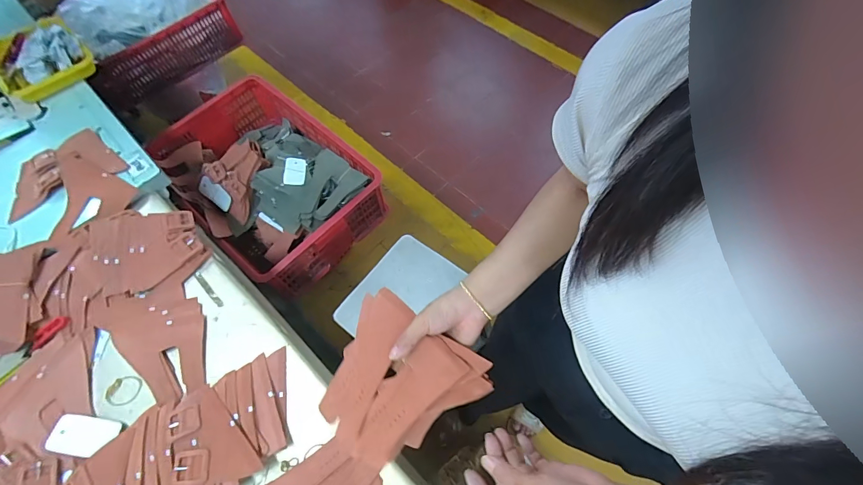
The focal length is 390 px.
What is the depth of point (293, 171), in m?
1.04
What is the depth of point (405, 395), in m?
0.45
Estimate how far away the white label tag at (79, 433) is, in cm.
61.5
